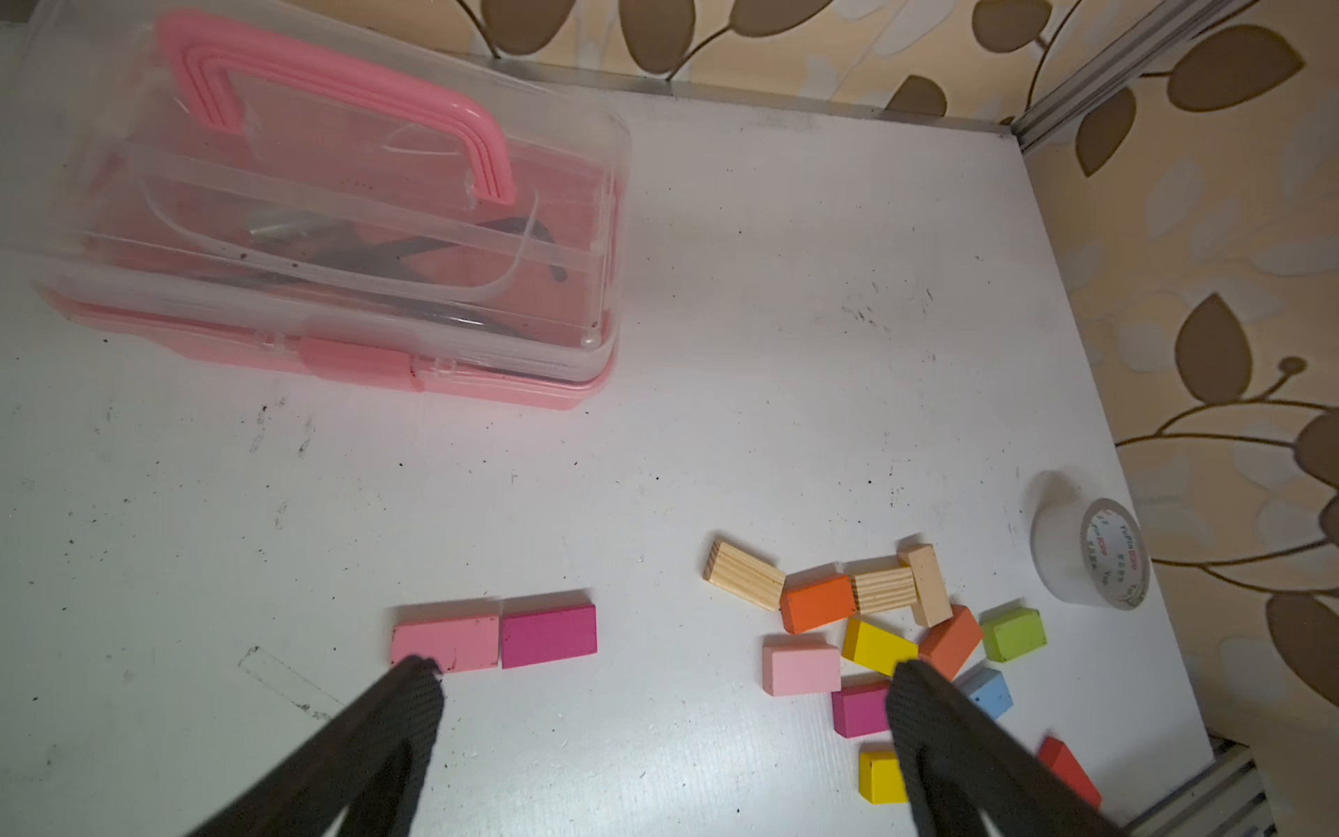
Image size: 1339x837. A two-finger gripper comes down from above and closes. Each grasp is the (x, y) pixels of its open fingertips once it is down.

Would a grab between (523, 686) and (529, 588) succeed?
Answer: Yes

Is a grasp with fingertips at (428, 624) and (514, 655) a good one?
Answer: No

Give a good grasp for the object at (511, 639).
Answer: [[500, 685], [501, 595]]

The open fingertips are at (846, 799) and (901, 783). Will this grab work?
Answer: Yes

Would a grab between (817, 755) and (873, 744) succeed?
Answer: No

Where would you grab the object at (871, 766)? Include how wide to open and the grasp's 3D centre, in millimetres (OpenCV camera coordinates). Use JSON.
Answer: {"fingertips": [[850, 777], [895, 771]], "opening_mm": 43, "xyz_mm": [159, 259, 361]}

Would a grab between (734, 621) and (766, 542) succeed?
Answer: Yes

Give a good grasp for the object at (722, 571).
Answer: [[732, 610], [752, 543]]

